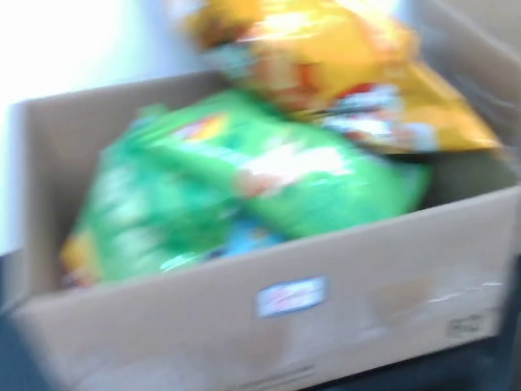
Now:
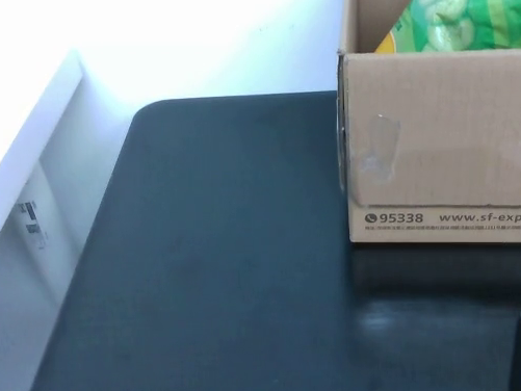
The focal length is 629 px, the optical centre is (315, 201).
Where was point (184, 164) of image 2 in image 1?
out of view
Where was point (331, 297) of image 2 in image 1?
out of view
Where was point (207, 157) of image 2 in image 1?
out of view
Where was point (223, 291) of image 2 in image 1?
out of view
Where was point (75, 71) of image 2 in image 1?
out of view
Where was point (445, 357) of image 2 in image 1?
out of view
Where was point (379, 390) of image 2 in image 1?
out of view
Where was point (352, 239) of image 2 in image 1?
out of view
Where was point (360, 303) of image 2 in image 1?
out of view
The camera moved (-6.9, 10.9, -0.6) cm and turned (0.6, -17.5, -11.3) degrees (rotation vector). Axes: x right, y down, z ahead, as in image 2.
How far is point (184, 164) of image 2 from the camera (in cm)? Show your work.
In image 1: out of view, so can't triangulate
Depth by eye ≈ 43.9 cm
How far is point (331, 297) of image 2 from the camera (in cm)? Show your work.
In image 1: out of view, so can't triangulate
Depth by eye ≈ 33.6 cm
